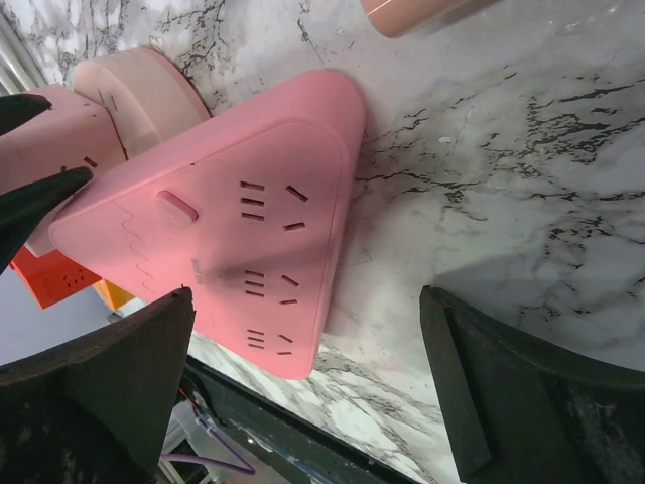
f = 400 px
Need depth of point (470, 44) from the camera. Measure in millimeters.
Approximately 98 millimeters.
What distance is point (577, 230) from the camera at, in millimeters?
Estimated at 103 millimeters.
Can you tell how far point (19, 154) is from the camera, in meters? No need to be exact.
The depth is 0.17 meters.
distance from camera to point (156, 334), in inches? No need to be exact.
Maybe 5 inches.
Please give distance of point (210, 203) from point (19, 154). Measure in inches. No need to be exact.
4 inches or so.
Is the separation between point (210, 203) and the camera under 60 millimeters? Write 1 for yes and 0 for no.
0
